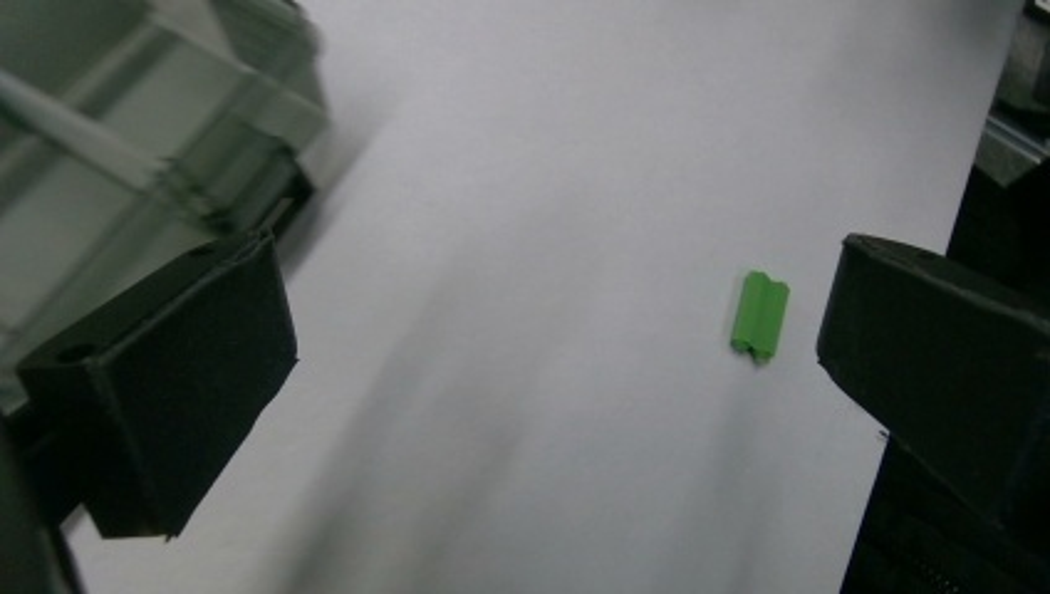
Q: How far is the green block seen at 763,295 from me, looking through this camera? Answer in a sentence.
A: The distance from the camera to the green block seen at 763,295 is 6.4 inches.
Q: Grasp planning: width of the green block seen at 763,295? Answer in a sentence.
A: The green block seen at 763,295 is approximately 0.5 inches in width.
